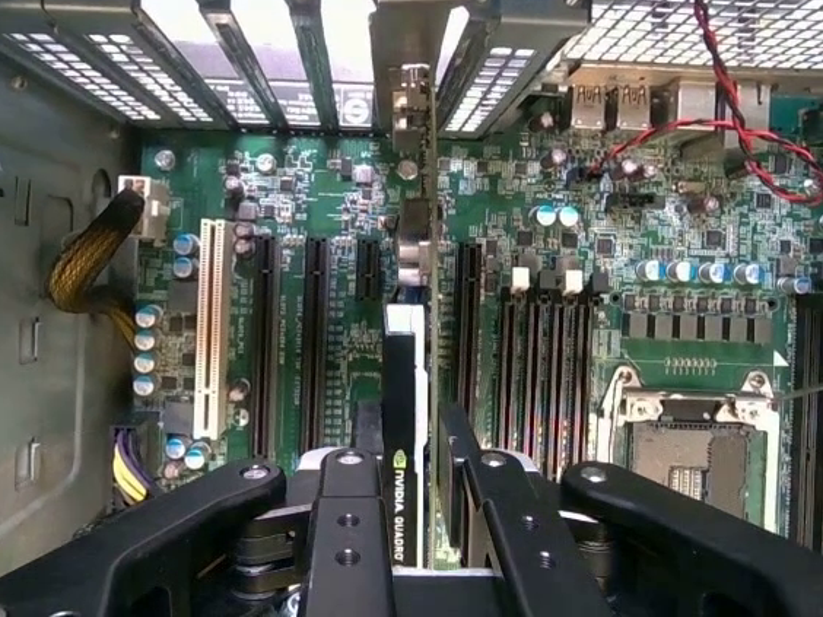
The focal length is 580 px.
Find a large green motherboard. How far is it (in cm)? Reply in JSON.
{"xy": [616, 309], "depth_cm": 23.7}
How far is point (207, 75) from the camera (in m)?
0.17
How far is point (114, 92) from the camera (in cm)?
18.9
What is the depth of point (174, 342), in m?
0.24
